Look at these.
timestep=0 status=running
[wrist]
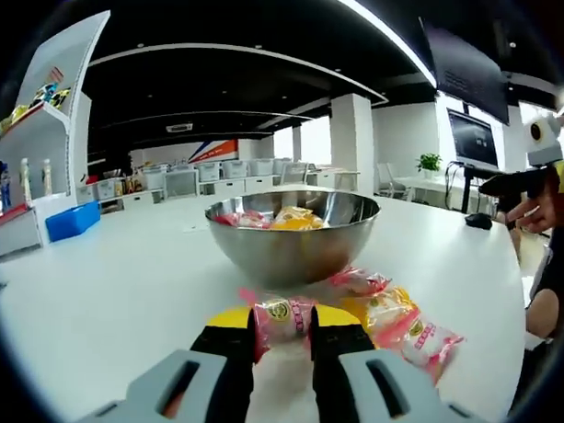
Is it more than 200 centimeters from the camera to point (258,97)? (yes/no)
Yes.
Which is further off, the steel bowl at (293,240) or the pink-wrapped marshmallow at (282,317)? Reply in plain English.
The more distant is the steel bowl.
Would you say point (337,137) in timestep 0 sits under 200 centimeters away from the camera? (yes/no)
No.
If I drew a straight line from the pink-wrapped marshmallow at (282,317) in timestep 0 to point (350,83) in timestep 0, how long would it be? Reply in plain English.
About 450 centimeters.
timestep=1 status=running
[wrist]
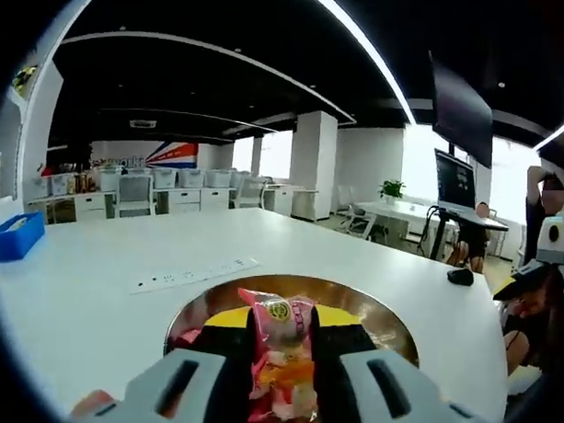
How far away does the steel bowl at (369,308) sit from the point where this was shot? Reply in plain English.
Close to 17 centimeters.
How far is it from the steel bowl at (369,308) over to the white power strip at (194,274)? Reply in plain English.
Somewhere around 33 centimeters.
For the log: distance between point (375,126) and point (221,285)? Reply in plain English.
About 511 centimeters.
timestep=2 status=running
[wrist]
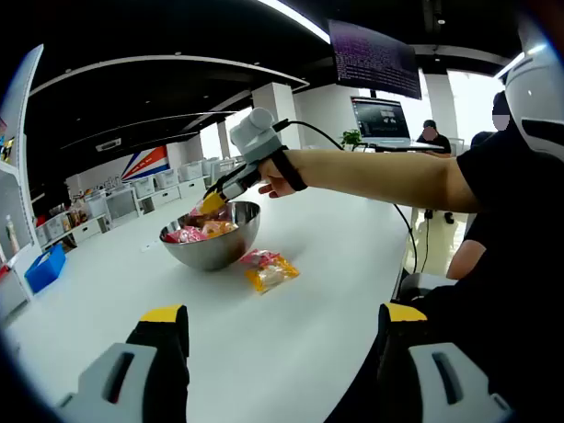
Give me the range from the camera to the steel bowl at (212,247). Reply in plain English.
About 27 centimeters.
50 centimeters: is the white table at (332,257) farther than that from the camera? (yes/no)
No.
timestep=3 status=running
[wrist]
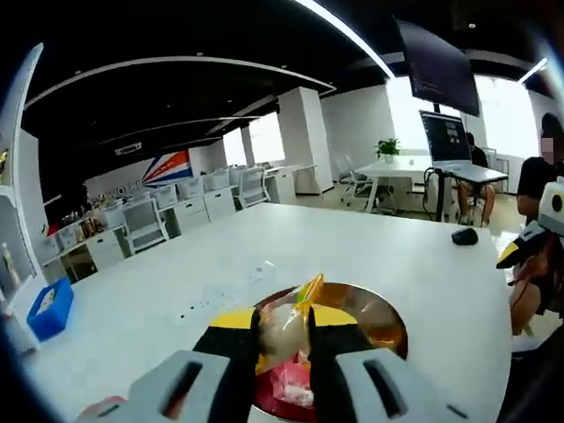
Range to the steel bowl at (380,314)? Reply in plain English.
Looks like 19 centimeters.
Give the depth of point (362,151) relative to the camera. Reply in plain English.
Depth: 432 centimeters.
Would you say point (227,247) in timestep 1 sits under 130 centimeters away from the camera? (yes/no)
Yes.
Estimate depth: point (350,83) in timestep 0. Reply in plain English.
Maybe 330 centimeters.
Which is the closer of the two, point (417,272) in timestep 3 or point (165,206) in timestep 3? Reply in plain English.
Point (417,272) in timestep 3, it seems.
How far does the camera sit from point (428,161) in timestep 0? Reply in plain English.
200 centimeters from the camera.
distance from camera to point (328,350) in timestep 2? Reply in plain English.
That's 16 centimeters.
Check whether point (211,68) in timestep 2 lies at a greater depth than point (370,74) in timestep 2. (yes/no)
Yes.
